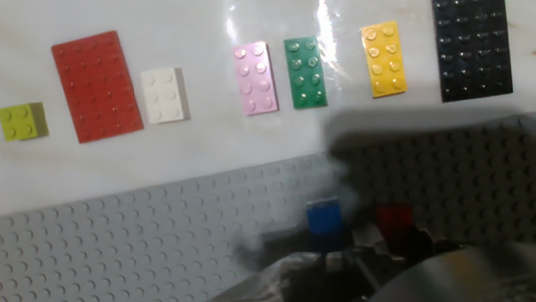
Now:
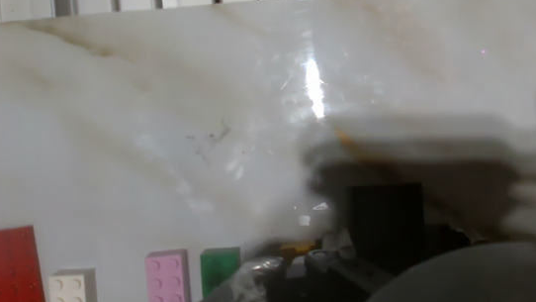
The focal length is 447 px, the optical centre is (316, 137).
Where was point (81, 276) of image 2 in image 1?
[172, 70]
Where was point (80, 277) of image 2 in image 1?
[171, 70]
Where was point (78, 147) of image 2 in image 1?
out of view
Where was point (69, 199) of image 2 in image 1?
[148, 2]
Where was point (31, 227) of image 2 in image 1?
[115, 32]
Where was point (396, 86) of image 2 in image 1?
out of view
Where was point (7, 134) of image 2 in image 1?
out of view
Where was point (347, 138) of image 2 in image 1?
out of view
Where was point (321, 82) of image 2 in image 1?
out of view
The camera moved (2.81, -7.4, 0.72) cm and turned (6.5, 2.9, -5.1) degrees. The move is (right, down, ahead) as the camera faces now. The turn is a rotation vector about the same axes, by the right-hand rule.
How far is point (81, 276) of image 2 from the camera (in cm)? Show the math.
In image 1: (172, 70)
Lens distortion: small
With the camera's turn undone = (172, 70) rotated by (-6.5, -2.9, 5.1) degrees = (153, 107)
Shift in y = 107 - 276 = -169 px
Pixels from centre = 107 - 137 = -30 px
Depth = (focal length * move down - pixels from centre * move ahead) / shift = (447 * (-7.4) - (-30) * 0.72) / (-169) = (-3307.8 - (-21.6)) / (-169) = -3286.2 / (-169) = 19.4 cm
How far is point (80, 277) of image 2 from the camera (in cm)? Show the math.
In image 1: (171, 70)
Lens distortion: small
With the camera's turn undone = (171, 70) rotated by (-6.5, -2.9, 5.1) degrees = (152, 107)
Shift in y = 107 - 277 = -170 px
Pixels from centre = 107 - 137 = -30 px
Depth = (focal length * move down - pixels from centre * move ahead) / shift = (447 * (-7.4) - (-30) * 0.72) / (-170) = (-3307.8 - (-21.6)) / (-170) = -3286.2 / (-170) = 19.3 cm
